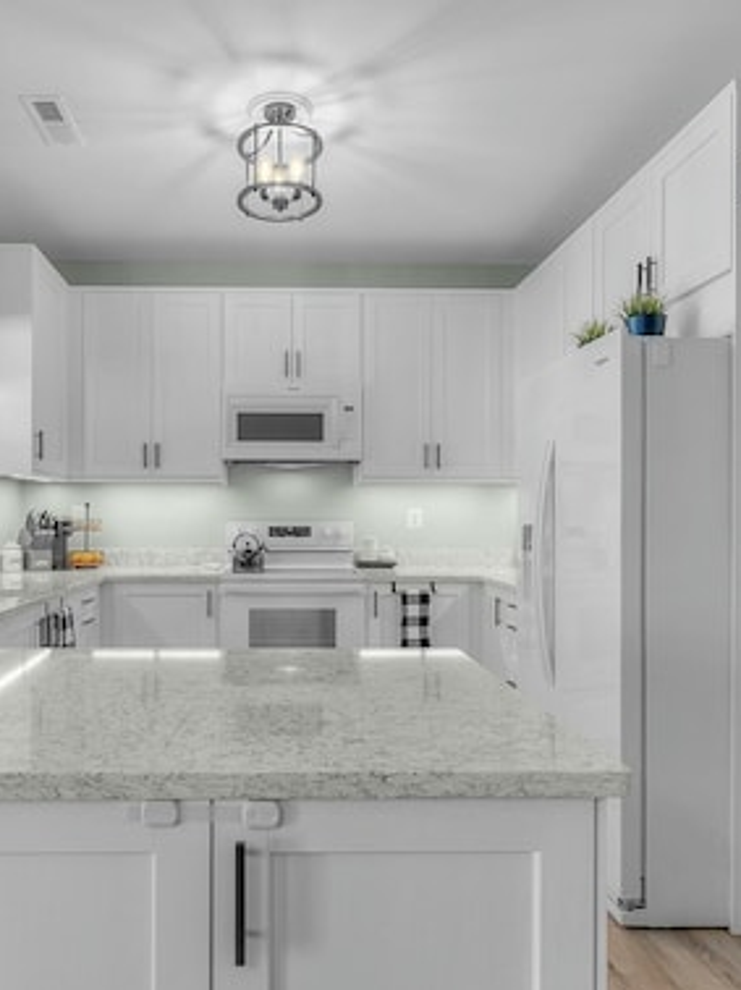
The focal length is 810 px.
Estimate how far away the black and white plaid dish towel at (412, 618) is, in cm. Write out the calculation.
Edges: (415, 589), (415, 648)
Real span ≈ 29.3 cm
Apparent span = 648 - 589 = 59 px
Depth = focal length * real span / apparent span = 810 * 29.3 / 59 = 402.3 cm
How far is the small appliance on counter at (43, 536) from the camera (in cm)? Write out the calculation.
Edges: (45, 510), (45, 569)
Real span ≈ 31.6 cm
Apparent span = 569 - 510 = 59 px
Depth = focal length * real span / apparent span = 810 * 31.6 / 59 = 433.8 cm
